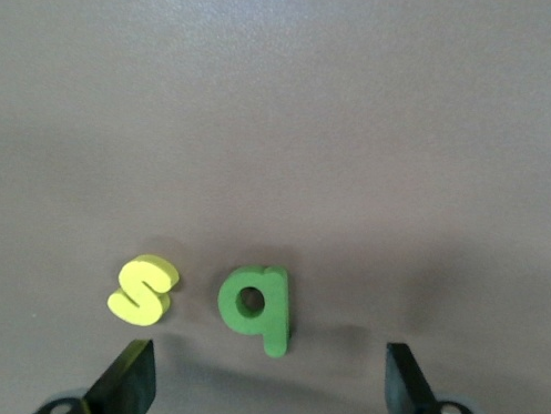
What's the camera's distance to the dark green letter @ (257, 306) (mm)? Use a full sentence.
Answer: The camera is separated from the dark green letter @ (257, 306) by 161 mm.
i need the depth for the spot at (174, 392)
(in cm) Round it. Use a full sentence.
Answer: From the viewpoint of this photo, the spot at (174, 392) is 17 cm away.
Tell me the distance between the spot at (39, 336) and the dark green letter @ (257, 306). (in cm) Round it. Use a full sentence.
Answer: The direct distance between the spot at (39, 336) and the dark green letter @ (257, 306) works out to 9 cm.
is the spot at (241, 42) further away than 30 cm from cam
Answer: No.
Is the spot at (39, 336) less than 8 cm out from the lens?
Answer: No.
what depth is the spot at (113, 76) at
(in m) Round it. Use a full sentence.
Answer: The spot at (113, 76) sits 0.15 m from the camera.
